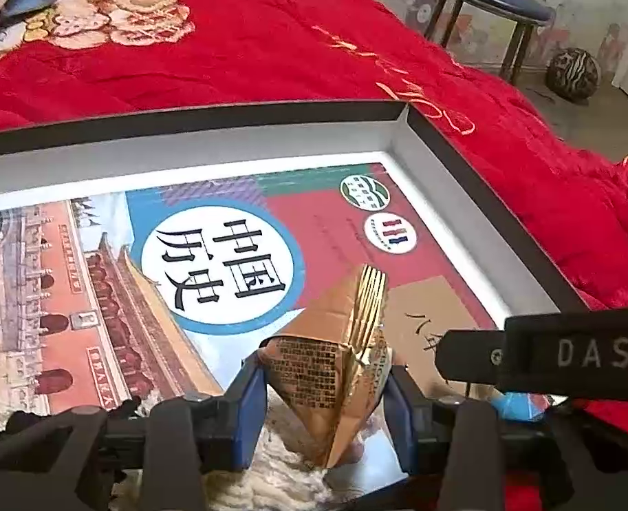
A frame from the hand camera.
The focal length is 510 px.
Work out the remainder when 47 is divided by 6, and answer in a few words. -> The remainder is 5.
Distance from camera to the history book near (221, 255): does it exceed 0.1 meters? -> Yes
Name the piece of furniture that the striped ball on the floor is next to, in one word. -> Stool
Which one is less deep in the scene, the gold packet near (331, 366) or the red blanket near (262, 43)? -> The gold packet
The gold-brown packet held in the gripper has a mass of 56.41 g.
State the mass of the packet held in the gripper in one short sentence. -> The packet has a mass of 56.41 g.
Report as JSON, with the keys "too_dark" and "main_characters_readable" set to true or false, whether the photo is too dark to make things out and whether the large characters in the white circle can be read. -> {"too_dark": false, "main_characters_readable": true}
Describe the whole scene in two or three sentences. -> A gripper with dark jaws holds a small, shiny gold-brown packet above a shallow open box with a dark rim. Inside the box is a colourful cover with Chinese characters and a picture of red buildings, and the box rests on bright red fabric. In the background, a stool and a round striped object stand on the floor near a patterned wall.
